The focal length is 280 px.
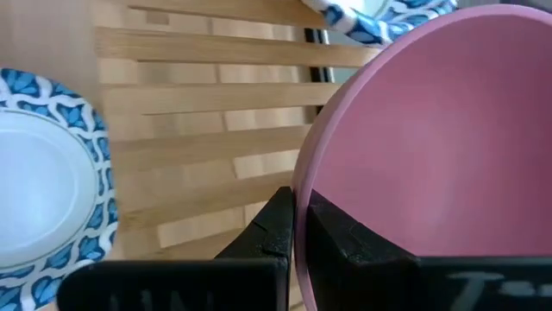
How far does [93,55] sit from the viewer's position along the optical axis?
0.27 m

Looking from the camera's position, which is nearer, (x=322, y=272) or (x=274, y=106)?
(x=322, y=272)

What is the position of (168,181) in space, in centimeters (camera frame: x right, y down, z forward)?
(-5.3, 1.4, 13.8)

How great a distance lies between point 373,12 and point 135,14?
6.54 inches

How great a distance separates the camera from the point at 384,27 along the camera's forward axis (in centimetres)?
16.1

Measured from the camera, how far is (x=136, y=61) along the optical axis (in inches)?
5.35

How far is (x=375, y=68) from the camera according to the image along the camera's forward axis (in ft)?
0.29

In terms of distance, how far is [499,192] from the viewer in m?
0.14

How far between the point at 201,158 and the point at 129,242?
0.167 feet

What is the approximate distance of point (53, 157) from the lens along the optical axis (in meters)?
0.25

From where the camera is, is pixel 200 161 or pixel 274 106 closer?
pixel 200 161

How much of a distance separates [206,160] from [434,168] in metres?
0.12

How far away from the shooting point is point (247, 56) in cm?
16.4

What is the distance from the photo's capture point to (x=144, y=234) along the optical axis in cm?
13.1

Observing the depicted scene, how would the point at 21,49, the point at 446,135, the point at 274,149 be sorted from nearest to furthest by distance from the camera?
the point at 446,135
the point at 274,149
the point at 21,49

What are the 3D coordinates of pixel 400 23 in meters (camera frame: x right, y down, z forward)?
(0.083, -0.086, 0.185)

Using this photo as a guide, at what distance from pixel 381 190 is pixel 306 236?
0.198ft

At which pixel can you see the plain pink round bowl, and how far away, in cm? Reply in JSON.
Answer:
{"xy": [431, 148], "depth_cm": 13.5}
